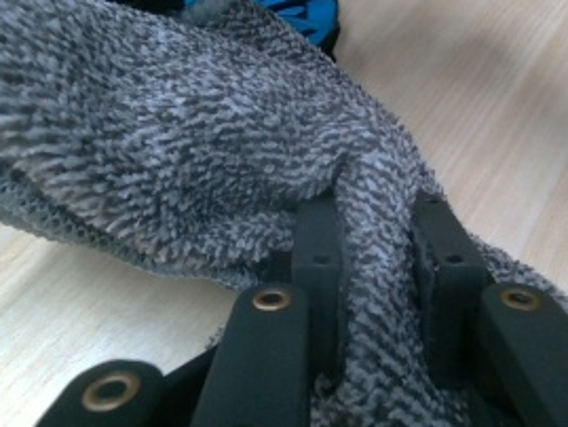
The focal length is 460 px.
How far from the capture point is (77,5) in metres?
0.079

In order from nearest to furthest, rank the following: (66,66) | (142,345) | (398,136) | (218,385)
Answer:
(218,385)
(66,66)
(398,136)
(142,345)

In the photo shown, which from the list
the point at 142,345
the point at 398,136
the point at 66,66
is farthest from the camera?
the point at 142,345

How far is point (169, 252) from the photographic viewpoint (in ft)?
0.285

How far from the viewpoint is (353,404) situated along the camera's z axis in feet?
0.246

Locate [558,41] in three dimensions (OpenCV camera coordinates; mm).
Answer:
(115, -72, 180)

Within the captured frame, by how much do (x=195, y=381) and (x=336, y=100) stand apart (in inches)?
2.46

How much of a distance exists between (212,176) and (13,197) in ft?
0.107

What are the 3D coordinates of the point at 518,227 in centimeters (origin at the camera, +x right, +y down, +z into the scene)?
(7.5, 0.4, 14.1)

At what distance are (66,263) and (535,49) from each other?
0.186 m

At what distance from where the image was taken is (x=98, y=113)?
0.079 meters

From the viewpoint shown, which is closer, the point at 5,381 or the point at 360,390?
the point at 360,390

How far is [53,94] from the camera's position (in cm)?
7.6

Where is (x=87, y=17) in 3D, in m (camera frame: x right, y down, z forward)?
(-0.033, -0.033, 0.080)

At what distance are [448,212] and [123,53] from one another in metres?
0.067

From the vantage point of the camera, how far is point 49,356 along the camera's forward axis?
0.383ft

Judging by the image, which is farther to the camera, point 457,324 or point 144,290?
point 144,290

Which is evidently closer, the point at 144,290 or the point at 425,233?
the point at 425,233

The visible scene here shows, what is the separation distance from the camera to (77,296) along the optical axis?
0.123 m

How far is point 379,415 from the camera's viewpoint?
0.244 feet

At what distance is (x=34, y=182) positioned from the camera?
7.8 cm

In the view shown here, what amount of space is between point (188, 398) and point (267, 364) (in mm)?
16

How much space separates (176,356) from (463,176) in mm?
103
